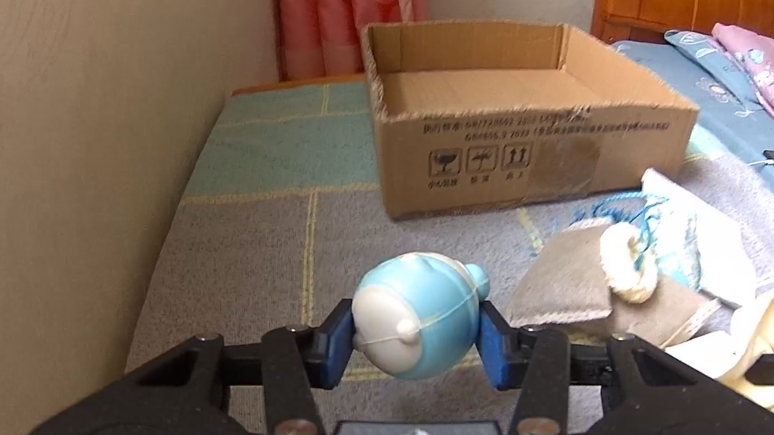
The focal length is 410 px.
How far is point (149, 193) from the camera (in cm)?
25.9
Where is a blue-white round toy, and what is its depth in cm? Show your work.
Position in the image: (416, 305)
Endpoints: (353, 298), (477, 332)
Size in pixels = √((477 − 353)² + (332 − 298)²) = 129 px
True size ≈ 3.9 cm
Depth = focal length × true size ÷ size in pixels = 410 × 3.9 ÷ 129 = 12.4 cm
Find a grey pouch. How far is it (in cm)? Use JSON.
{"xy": [564, 288], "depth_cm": 19.0}
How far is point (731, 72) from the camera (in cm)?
82.1
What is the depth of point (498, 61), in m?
0.458
